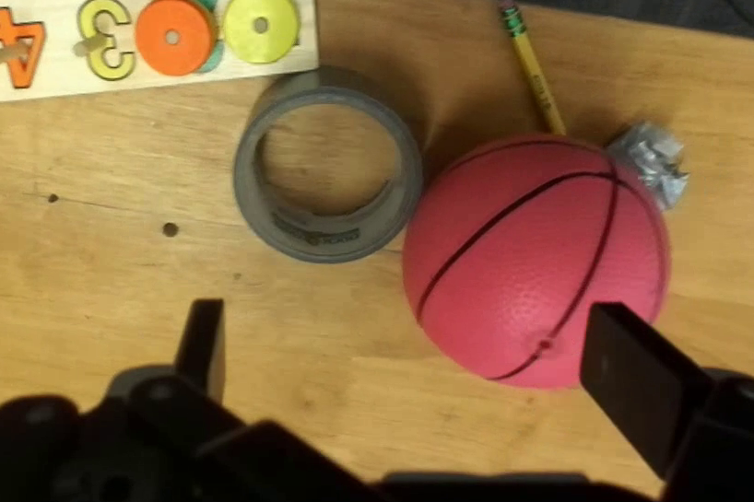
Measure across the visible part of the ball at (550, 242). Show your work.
Physical size ≈ 11.1 cm
Edges: (433, 342), (632, 174)
Size in pixels = √((632 − 433)² + (342 − 174)²) = 260 px
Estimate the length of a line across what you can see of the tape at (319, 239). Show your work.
Physical size ≈ 9.1 cm
Edges: (244, 132), (417, 202)
Size in pixels = √((417 − 244)² + (202 − 132)²) = 187 px
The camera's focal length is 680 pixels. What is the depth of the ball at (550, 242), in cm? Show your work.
Depth = focal length × physical size / size in pixels = 680 × 11.1 / 260 = 29.0 cm
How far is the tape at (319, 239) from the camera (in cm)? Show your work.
Depth = focal length × physical size / size in pixels = 680 × 9.1 / 187 = 33.1 cm
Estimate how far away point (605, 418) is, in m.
0.436
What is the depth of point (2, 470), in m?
0.094
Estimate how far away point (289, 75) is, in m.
0.347
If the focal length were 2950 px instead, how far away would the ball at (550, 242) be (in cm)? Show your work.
Depth = focal length × physical size / size in pixels = 2950 × 11.1 / 260 = 125.9 cm
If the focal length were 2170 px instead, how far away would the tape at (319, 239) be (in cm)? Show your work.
Depth = focal length × physical size / size in pixels = 2170 × 9.1 / 187 = 105.6 cm
